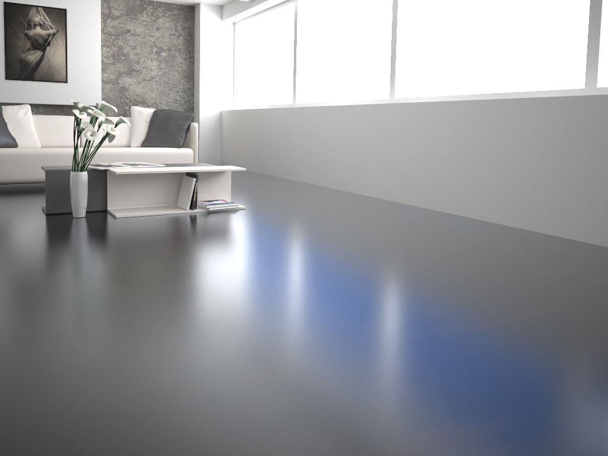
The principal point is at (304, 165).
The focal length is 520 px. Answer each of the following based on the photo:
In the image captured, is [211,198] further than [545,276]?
Yes

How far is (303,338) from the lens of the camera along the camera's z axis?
162 centimetres

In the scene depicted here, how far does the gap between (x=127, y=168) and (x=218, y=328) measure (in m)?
2.43

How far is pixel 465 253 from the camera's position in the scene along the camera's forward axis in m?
2.77

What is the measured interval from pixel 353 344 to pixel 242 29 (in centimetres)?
744

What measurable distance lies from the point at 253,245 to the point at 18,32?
18.9 ft

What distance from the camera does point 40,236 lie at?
2.94 metres

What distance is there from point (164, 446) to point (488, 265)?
1.89 metres

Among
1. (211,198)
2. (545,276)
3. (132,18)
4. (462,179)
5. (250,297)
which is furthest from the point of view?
(132,18)

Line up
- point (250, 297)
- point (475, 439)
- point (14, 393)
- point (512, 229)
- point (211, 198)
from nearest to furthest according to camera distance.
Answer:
1. point (475, 439)
2. point (14, 393)
3. point (250, 297)
4. point (512, 229)
5. point (211, 198)

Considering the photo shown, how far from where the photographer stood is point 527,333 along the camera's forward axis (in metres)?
1.69

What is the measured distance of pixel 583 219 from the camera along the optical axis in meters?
3.12

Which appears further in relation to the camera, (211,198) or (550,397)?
(211,198)

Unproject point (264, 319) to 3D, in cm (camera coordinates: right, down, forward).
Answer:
(-13, 52, 176)

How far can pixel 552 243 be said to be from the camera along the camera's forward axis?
3068 mm

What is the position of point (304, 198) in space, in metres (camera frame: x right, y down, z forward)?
(0.00, 0.30, 4.75)

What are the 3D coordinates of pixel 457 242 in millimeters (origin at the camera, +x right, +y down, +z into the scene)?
(889, 447, 3027)

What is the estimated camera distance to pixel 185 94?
8.32 m

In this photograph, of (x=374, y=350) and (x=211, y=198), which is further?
(x=211, y=198)

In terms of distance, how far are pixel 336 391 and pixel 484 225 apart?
8.44 feet

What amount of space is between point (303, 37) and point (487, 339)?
5.45 metres

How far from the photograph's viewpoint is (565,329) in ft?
5.68

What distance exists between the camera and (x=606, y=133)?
2988mm
